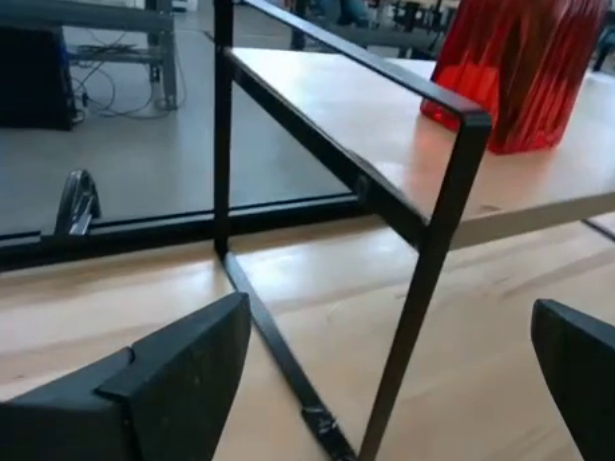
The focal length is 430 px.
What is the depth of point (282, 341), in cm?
27.5
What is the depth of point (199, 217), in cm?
34.8
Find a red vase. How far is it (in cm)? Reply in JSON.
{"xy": [520, 44], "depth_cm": 17.3}
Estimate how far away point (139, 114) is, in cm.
268.4
